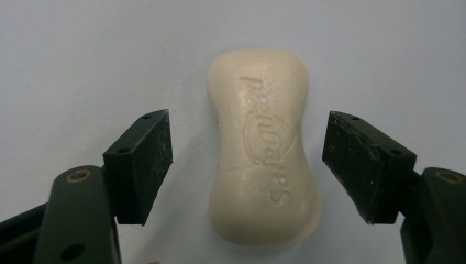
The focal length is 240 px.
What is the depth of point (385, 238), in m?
0.13
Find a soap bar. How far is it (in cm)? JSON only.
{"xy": [264, 204], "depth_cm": 10.2}
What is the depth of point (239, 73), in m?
0.11
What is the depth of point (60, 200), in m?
0.06
